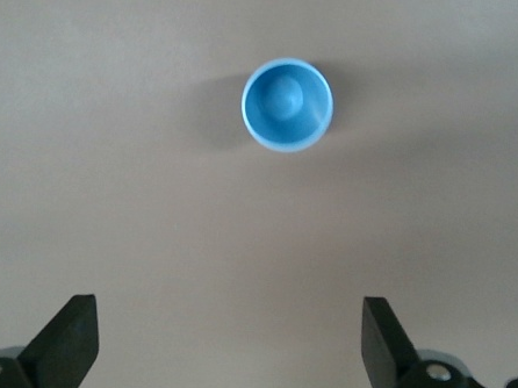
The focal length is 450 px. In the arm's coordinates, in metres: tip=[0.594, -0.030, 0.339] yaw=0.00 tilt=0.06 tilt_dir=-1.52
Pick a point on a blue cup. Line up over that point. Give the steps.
Blue cup: pixel (286, 106)
Where the gripper would land: (248, 163)
Offset right in the picture ~ 0.043 m
Offset up in the picture ~ 0.064 m
Picture right, in the arm's axes = (cos(yaw), sin(yaw)) = (cos(0.00), sin(0.00)) = (1.000, 0.000)
Picture up, in the arm's axes = (-sin(yaw), cos(yaw)) = (0.000, 1.000)
Move = offset right * picture right + offset up * picture up = 0.043 * (1.000, 0.000) + 0.064 * (0.000, 1.000) = (0.043, 0.064) m
Target = tip + move = (0.594, -0.030) + (0.043, 0.064) = (0.637, 0.034) m
Length of the move = sqrt(0.043**2 + 0.064**2) = 0.077 m
Lined up before the move (within 0.02 m)? 0.077 >= 0.02, so no
